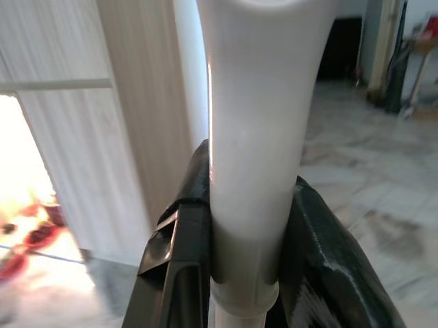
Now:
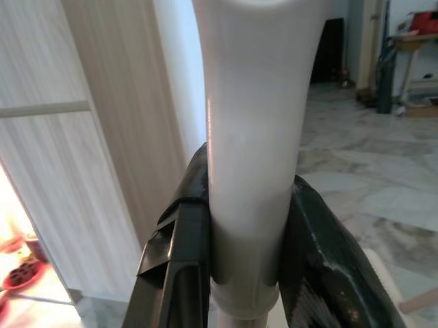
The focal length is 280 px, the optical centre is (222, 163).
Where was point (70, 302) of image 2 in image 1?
[81, 261]
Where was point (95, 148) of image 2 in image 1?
[113, 121]
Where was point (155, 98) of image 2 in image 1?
[167, 81]
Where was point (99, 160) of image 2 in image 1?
[116, 132]
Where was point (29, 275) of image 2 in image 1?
[46, 236]
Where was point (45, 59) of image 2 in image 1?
[76, 40]
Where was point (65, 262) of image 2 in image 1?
[79, 223]
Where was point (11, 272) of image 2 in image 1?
[31, 232]
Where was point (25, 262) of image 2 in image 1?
[43, 225]
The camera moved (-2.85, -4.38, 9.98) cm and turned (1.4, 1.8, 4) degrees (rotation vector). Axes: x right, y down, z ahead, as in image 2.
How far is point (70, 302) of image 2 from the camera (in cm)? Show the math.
Same point in image 1: (81, 261)
Lens distortion: small
With the camera's turn undone = (81, 261) rotated by (-1.4, -1.8, -4) degrees = (76, 281)
Shift in y = 281 - 302 = -21 px
Pixels from centre = 281 - 163 = 118 px
Depth = (focal length · move down - pixels from centre · move ahead) / shift = (280 · (-4.38) - 118 · 9.98) / (-21) = (-1226.4 - 1177.64) / (-21) = -2404.04 / (-21) = 114.5 cm
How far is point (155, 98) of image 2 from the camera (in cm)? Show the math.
Same point in image 1: (167, 81)
Lens distortion: small
With the camera's turn undone = (167, 81) rotated by (-1.4, -1.8, -4) degrees = (153, 92)
Shift in y = 92 - 98 = -6 px, too small to triangulate
Estimated depth ≈ 95.7 cm
